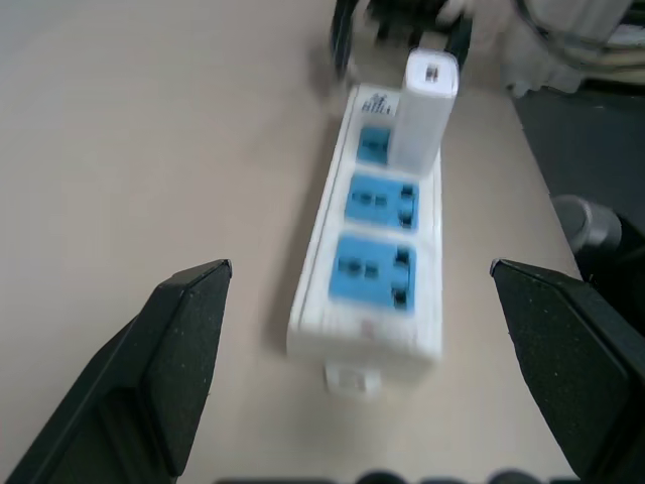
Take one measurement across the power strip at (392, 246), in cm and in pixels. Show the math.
Actual size ≈ 5.5 cm
Endpoints: (313, 231), (441, 256)
Size in pixels = √((441 - 313)² + (256 - 231)²) = 130 px
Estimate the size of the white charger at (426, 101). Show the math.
Actual size ≈ 5.6 cm
Endpoints: (411, 172), (438, 52)
Size in pixels = √((438 - 411)² + (172 - 52)²) = 123 px
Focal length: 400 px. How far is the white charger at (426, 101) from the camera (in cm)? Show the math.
Distance = focal length · actual size / size in pixels = 400 · 5.6 / 123 = 18.2 cm
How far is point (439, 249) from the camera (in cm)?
17.0
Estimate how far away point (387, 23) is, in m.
0.287
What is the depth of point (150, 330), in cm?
6.7
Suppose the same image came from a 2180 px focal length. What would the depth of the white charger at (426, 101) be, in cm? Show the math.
Distance = focal length · actual size / size in pixels = 2180 · 5.6 / 123 = 99.3 cm
